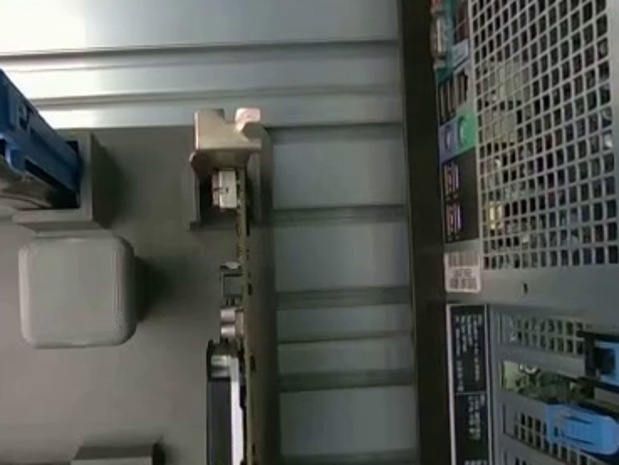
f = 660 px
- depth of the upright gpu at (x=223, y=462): 9.1 in
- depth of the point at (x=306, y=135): 12.8 in
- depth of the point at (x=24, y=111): 7.1 in
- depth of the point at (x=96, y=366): 11.6 in
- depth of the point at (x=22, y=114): 7.0 in
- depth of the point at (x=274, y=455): 12.2 in
